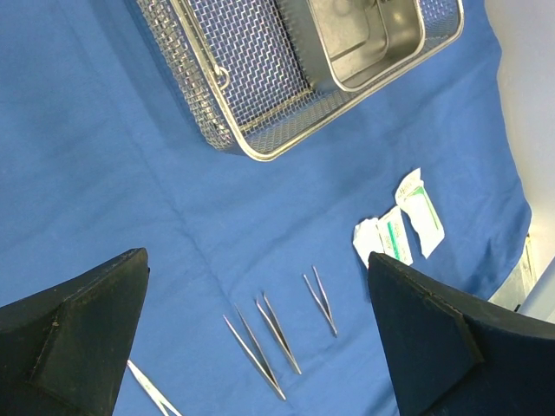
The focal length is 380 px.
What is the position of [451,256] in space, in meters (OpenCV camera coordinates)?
(0.275, 0.076, 0.602)

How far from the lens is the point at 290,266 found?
40.5 centimetres

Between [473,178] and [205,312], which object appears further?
[473,178]

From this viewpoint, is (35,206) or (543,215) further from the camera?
(543,215)

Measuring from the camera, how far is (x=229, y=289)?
0.36m

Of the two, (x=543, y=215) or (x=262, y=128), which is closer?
(x=262, y=128)

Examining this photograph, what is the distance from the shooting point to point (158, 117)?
307 millimetres

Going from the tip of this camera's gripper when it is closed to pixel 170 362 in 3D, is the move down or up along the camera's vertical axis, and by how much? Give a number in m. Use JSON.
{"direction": "down", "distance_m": 0.121}

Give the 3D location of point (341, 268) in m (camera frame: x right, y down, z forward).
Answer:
(0.076, 0.072, 0.453)

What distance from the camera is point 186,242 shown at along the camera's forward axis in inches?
13.07

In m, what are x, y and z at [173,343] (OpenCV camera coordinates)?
(-0.094, 0.123, 0.333)

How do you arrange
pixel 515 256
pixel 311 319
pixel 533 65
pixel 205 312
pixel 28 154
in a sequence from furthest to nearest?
pixel 515 256 > pixel 533 65 > pixel 311 319 > pixel 205 312 > pixel 28 154

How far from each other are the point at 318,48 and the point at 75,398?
364 mm

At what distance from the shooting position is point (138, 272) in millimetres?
135

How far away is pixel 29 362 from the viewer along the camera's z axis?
0.07m

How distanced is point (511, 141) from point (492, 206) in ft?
0.42

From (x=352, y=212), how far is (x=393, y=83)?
0.571 ft

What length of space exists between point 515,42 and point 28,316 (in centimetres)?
73.9

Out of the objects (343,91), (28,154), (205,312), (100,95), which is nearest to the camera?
(28,154)

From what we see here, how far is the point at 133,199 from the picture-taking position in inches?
11.85

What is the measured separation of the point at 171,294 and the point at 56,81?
0.19m

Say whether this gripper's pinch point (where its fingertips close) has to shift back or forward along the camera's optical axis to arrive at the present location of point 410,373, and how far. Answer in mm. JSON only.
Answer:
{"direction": "back", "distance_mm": 42}

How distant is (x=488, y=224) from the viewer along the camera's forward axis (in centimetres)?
66.4

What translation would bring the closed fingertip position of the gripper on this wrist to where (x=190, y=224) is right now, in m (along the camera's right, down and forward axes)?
(-0.069, -0.004, 0.183)

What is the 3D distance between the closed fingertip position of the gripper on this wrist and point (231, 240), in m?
0.21

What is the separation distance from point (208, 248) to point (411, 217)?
0.998 ft

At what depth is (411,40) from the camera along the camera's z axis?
439mm
